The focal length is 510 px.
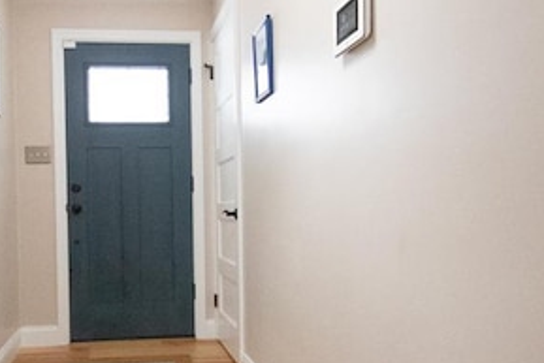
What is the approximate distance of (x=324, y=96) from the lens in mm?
1640

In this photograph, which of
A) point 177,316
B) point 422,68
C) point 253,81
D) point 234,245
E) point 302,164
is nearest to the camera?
point 422,68

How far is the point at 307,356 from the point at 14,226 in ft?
7.34

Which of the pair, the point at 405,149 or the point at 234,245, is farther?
the point at 234,245

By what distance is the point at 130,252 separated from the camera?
3401mm

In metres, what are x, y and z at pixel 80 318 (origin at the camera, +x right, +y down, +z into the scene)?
(-1.33, 0.95, 3.27)

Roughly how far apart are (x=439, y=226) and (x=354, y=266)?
0.39 metres

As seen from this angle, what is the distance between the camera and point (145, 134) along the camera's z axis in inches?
136

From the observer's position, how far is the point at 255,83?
2.44 metres

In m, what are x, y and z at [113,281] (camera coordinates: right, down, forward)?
(-1.11, 0.70, 3.36)

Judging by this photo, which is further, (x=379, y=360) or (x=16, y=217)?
(x=16, y=217)

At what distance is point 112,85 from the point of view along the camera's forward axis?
343 centimetres

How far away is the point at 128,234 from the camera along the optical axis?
134 inches

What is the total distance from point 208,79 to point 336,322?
2.40 metres

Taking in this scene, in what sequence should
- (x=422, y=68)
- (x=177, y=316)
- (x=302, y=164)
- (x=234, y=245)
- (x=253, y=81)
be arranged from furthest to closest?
(x=177, y=316), (x=234, y=245), (x=253, y=81), (x=302, y=164), (x=422, y=68)

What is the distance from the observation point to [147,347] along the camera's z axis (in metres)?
3.22

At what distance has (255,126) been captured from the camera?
249 centimetres

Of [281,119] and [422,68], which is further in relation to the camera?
[281,119]

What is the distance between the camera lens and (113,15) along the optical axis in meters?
3.45

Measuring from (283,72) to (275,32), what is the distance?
0.23 m

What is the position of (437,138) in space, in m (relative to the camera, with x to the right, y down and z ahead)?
(0.31, -0.08, 1.09)

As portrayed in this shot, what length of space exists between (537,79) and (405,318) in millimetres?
565

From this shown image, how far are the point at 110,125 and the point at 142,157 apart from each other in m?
0.31
